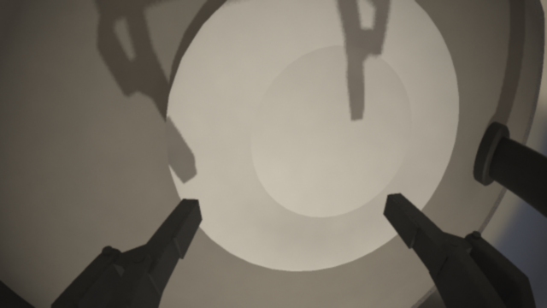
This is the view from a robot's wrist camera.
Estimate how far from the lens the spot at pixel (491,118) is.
It's 17.2 centimetres away.
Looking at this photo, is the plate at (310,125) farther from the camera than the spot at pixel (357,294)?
no
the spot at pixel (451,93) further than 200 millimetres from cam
no
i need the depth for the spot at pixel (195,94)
The depth is 10.0 centimetres.
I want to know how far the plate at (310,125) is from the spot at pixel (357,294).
~25.7 centimetres
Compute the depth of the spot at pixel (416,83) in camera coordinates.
12.8 centimetres or so.
